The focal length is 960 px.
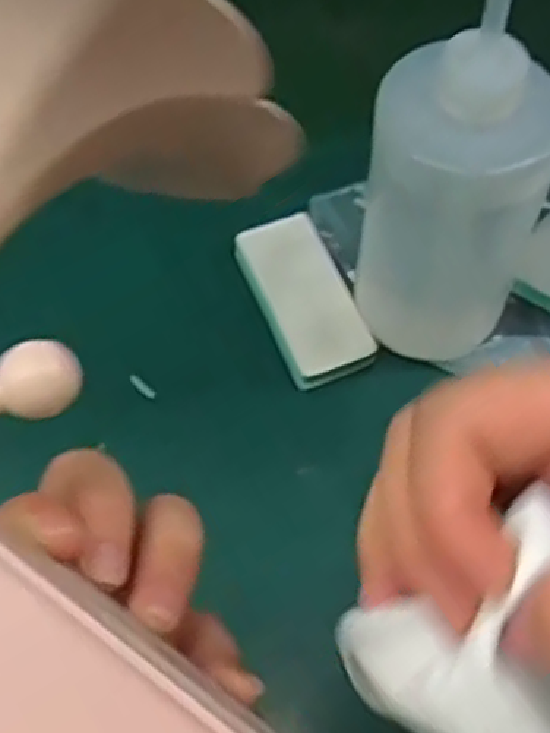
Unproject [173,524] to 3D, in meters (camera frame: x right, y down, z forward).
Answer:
(-0.029, 0.046, 0.282)

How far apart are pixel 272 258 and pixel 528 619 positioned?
0.298 metres

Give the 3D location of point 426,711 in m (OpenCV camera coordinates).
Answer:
(0.035, 0.079, 0.220)

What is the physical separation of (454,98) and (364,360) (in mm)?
146

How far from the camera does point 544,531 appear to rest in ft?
0.680

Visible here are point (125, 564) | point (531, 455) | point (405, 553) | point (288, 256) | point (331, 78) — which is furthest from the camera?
point (331, 78)

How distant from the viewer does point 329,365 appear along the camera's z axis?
458mm

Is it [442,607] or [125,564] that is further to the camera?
[125,564]

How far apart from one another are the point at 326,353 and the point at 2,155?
25.4cm

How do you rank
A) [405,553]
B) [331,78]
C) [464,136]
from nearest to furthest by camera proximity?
[405,553]
[464,136]
[331,78]

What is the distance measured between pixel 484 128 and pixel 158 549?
20.1 centimetres

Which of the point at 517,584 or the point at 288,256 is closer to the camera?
the point at 517,584

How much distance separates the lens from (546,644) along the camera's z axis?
8.01 inches

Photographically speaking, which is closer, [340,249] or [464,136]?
[464,136]

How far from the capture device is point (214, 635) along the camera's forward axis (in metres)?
0.278

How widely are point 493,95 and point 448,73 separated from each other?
0.062 feet

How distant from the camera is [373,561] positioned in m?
0.235

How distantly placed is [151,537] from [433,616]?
0.091m

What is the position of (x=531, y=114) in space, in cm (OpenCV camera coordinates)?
(9.9, -9.7, 36.2)

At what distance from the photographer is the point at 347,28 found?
0.614 meters

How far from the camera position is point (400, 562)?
22.7 centimetres

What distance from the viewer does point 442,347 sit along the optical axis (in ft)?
1.522

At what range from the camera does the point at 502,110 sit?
358 millimetres
